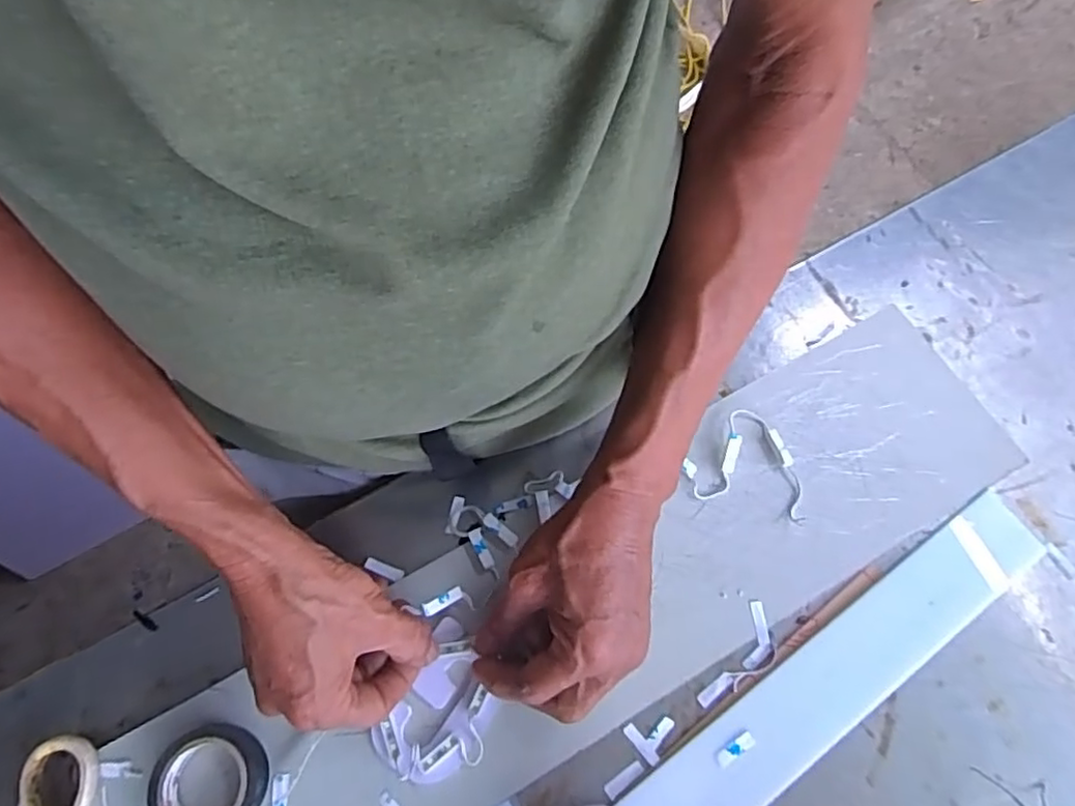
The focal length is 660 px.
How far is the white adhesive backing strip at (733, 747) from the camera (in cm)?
38.6
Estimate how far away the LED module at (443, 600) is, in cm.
39.9
